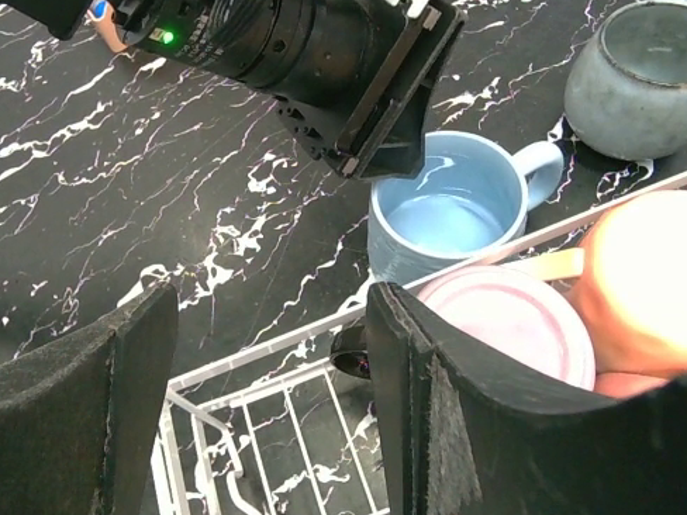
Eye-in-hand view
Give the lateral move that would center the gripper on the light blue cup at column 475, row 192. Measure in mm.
I'd say 130 millimetres right.

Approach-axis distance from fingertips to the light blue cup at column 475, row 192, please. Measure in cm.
That'd be 17.7 centimetres.

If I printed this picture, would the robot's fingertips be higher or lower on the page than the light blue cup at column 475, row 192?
In the picture, the robot's fingertips appear lower than the light blue cup at column 475, row 192.

